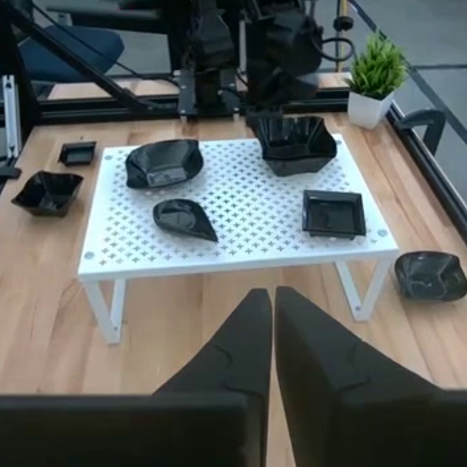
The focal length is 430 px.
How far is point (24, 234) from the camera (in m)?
0.64
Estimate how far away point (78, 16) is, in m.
1.20
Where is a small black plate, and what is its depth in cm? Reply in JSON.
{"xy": [334, 214], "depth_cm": 44.1}
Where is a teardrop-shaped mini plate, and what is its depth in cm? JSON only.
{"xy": [181, 218], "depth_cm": 43.0}
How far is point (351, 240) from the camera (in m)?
0.43
